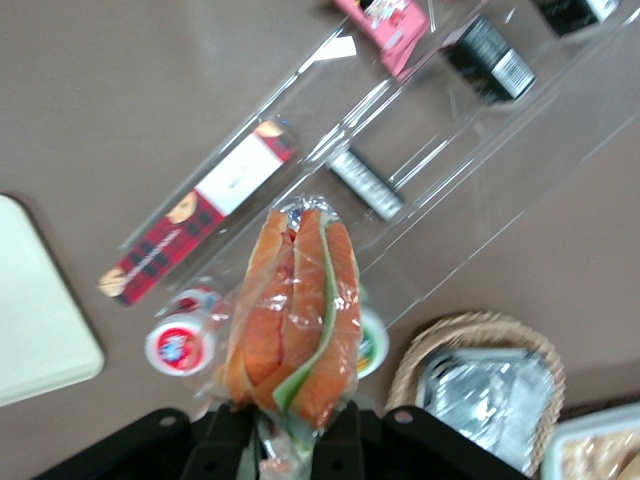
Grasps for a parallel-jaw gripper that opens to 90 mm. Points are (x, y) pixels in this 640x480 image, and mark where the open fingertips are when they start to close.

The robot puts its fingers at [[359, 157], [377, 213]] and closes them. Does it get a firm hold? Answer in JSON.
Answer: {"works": false, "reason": "too_narrow"}

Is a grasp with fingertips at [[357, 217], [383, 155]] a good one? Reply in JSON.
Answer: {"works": true}

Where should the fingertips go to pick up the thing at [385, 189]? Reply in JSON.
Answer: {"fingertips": [[342, 200], [380, 159]]}

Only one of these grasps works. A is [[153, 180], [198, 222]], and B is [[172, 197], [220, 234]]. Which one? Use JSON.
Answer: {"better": "B", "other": "finger_hits_object"}

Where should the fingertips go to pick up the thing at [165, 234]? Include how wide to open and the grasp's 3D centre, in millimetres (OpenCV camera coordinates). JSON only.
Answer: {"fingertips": [[178, 190], [222, 233]], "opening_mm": 62, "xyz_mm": [-127, -29, 398]}

